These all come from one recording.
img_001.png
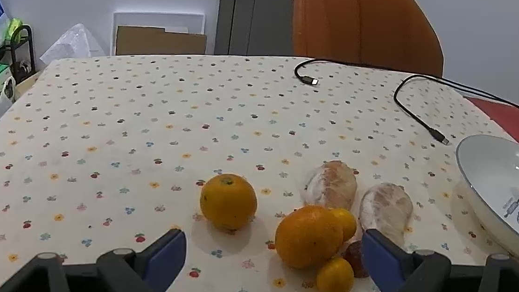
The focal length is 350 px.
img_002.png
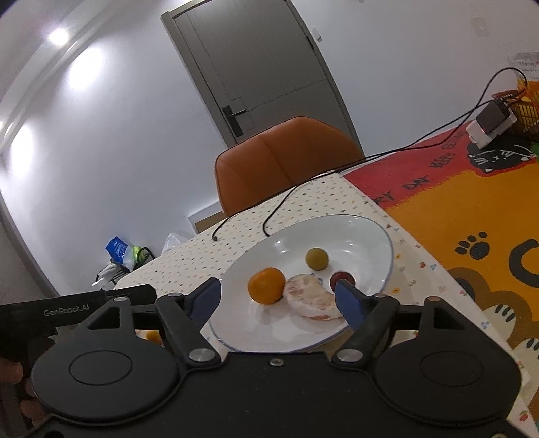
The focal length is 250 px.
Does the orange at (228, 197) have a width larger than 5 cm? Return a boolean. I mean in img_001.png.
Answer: false
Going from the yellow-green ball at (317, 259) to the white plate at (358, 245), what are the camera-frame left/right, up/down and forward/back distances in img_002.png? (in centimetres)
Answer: right 4.7, then up 1.6, then back 0.8
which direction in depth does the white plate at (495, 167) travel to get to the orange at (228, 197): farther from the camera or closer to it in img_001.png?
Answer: closer
